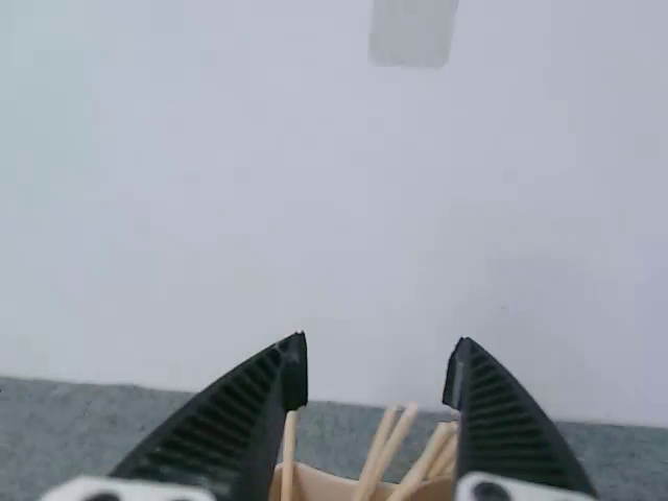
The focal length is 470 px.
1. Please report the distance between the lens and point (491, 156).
Depth: 34.7cm.
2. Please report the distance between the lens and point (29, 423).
Depth: 47.6cm.
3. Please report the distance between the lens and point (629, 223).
Depth: 35.9cm.
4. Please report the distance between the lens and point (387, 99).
Depth: 33.7cm.
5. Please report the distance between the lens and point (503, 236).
Depth: 38.1cm.
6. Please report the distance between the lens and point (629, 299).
Depth: 39.6cm.
